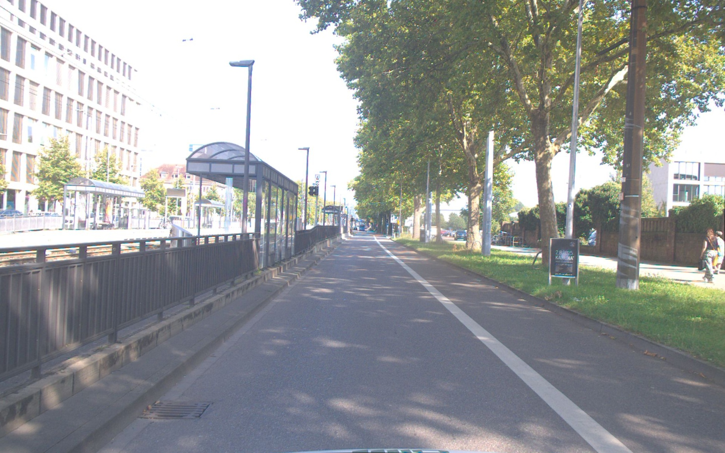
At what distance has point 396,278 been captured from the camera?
1787 centimetres

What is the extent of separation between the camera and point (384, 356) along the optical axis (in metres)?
7.22

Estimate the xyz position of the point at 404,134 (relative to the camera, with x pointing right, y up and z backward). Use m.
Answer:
(2.48, 5.74, -41.75)

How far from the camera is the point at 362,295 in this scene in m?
13.6

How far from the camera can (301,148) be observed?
28773 millimetres

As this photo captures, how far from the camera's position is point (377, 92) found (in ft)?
72.0

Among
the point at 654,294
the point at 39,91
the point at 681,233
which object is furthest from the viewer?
the point at 39,91

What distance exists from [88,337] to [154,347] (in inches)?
54.3

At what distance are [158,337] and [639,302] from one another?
8999mm

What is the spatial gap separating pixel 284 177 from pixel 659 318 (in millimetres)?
12132

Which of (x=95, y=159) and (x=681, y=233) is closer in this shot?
(x=681, y=233)

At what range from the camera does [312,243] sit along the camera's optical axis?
101ft

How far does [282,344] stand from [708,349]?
5.12m

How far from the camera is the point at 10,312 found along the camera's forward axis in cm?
416

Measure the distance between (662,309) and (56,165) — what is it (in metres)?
59.1

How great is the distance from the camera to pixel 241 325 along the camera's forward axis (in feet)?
29.8

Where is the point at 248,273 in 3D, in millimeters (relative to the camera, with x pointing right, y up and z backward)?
(-2555, -1042, -13018)

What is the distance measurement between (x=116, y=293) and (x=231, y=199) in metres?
8.92

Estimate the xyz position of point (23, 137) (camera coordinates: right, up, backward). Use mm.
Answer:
(-36088, 8549, -63799)

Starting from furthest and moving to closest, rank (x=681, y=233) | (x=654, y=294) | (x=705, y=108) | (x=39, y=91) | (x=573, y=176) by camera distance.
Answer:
(x=39, y=91), (x=681, y=233), (x=705, y=108), (x=573, y=176), (x=654, y=294)

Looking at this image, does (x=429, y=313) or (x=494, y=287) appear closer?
(x=429, y=313)

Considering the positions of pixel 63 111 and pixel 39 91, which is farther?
pixel 63 111

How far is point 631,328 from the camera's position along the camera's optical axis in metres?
8.64
